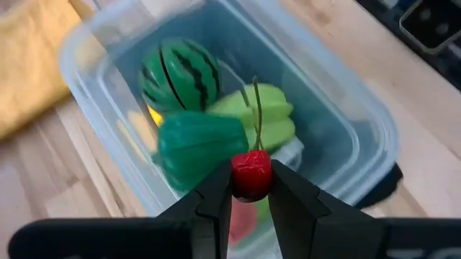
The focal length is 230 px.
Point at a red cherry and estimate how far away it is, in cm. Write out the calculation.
Position in the image: (252, 167)
Endpoints: (250, 150), (253, 201)
Apparent size = √((253 - 250)² + (201 - 150)²) = 51 px
Real size ≈ 2.0 cm
Depth = focal length × real size / apparent size = 230 × 2.0 / 51 = 9.0 cm
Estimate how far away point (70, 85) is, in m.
0.132
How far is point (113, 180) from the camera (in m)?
0.204
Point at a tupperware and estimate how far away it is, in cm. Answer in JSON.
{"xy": [338, 139], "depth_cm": 15.2}
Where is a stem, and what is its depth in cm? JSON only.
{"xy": [260, 119], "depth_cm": 16.4}
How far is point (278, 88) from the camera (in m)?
0.180
